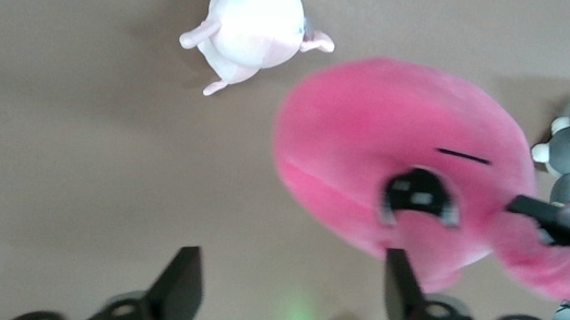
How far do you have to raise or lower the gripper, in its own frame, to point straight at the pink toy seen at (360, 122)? 4.8 centimeters up
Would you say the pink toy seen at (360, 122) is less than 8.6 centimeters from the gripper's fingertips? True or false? false
